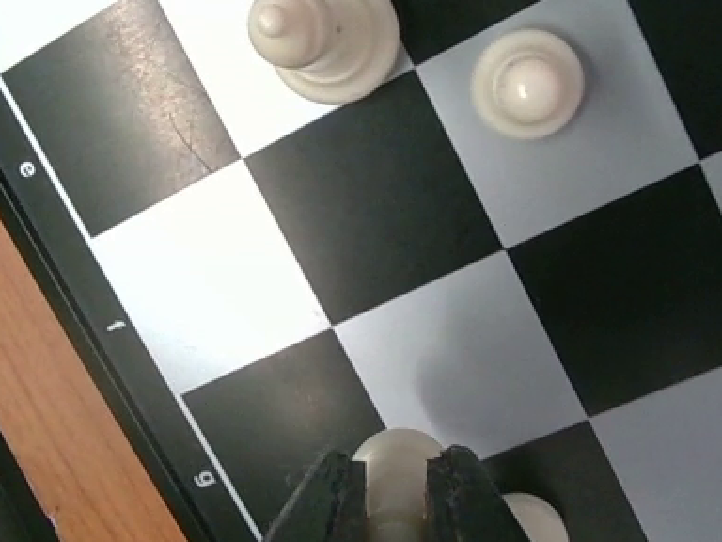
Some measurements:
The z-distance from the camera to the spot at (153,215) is 4.9 inches.
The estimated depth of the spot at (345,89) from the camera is 4.2 inches.
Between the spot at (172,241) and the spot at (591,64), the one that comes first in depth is the spot at (591,64).
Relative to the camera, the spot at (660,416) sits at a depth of 4.7 inches.
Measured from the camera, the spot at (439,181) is 4.5 inches away.
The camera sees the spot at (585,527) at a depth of 5.0 inches.
